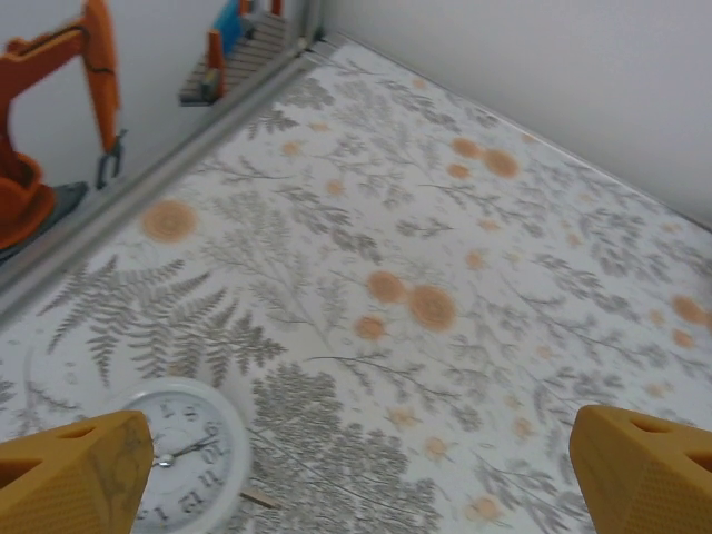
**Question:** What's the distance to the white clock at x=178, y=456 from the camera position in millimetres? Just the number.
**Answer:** 233

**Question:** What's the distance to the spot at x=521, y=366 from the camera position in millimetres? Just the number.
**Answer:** 339

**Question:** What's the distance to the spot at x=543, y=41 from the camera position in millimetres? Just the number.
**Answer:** 470

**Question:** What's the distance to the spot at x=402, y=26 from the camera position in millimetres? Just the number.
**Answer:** 535

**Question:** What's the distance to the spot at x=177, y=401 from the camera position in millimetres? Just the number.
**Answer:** 241

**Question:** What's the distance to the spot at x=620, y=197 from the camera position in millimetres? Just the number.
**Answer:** 475

